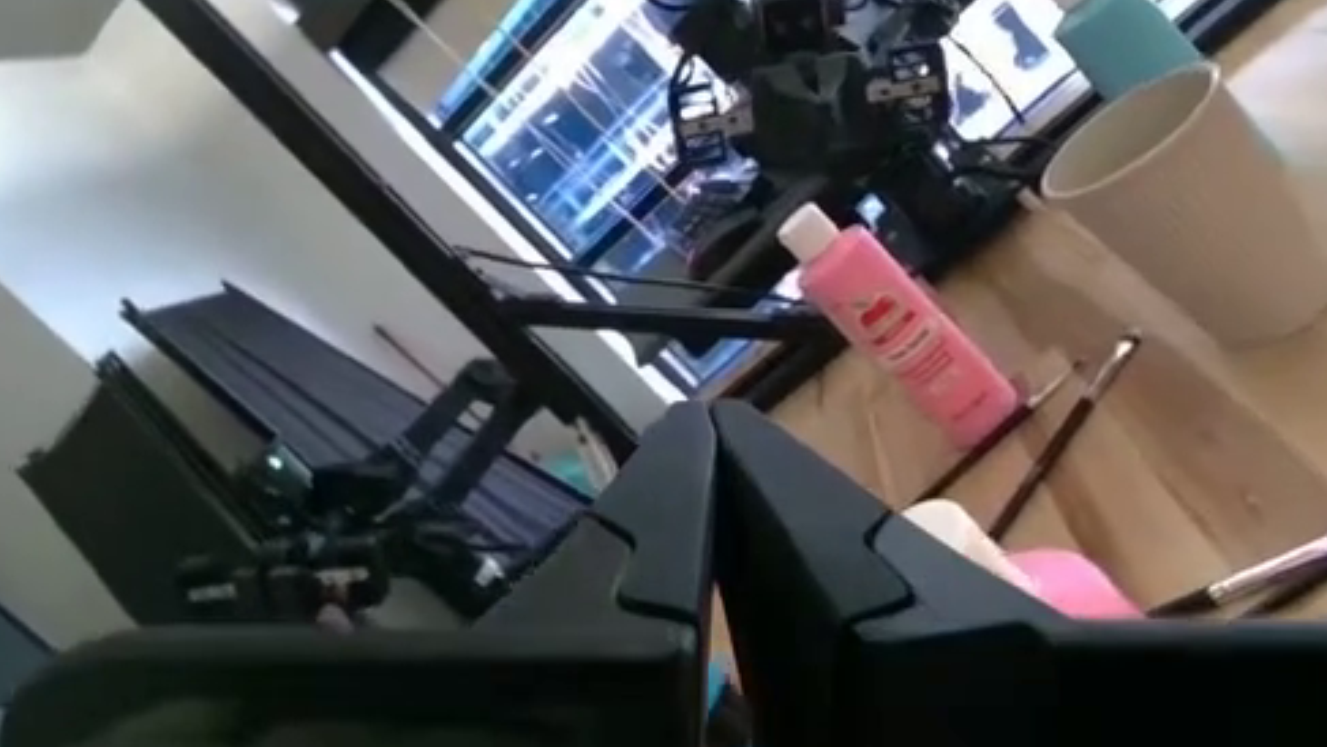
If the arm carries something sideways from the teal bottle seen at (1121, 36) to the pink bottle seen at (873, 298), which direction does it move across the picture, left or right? left
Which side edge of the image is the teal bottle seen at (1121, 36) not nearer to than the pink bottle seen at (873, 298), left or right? left
